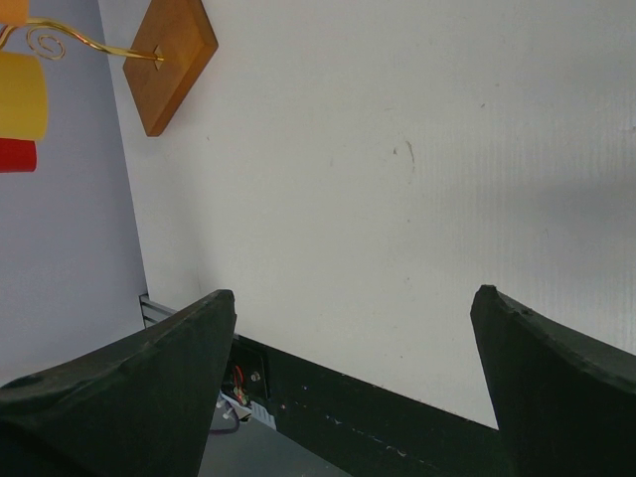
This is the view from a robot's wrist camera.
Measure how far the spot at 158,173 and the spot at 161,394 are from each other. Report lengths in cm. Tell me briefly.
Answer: A string stretched from the spot at 158,173 to the spot at 161,394 would measure 66.9 cm.
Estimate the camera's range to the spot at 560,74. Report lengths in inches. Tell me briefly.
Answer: The z-distance from the camera to the spot at 560,74 is 10.2 in.
